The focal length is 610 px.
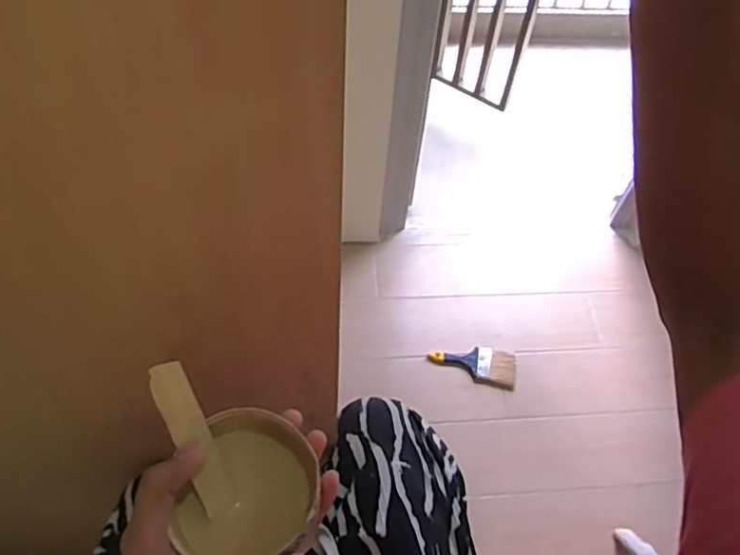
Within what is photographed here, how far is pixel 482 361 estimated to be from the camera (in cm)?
165.6

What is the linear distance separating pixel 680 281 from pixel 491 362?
1.367 metres

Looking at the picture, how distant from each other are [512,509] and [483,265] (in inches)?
26.36

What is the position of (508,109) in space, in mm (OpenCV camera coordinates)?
(460, -556, 2024)

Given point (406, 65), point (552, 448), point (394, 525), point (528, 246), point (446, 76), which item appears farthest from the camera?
point (446, 76)

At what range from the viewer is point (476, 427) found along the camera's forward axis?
1.581 meters

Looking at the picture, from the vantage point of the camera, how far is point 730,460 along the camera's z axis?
283 millimetres

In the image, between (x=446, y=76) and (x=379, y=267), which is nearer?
(x=379, y=267)

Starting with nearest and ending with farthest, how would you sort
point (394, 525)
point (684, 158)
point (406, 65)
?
point (684, 158) → point (394, 525) → point (406, 65)

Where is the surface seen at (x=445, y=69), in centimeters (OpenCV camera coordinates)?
(25.3, -69.9, 206.0)

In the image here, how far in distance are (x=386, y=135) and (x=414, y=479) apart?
101.2 centimetres

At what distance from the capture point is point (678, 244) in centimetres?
30.8

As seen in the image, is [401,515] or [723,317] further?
[401,515]

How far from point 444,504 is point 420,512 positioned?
0.035 meters

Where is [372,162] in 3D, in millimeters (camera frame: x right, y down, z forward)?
(8, -298, 1584)

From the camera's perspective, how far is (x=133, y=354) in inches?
20.23

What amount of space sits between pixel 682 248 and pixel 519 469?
4.379 ft

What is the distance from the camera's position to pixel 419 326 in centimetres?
172.9

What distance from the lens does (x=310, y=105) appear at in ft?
1.023

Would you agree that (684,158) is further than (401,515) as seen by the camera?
No

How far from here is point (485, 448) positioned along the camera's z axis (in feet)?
5.111

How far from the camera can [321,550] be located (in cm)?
64.9

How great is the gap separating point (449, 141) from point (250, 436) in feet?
6.229
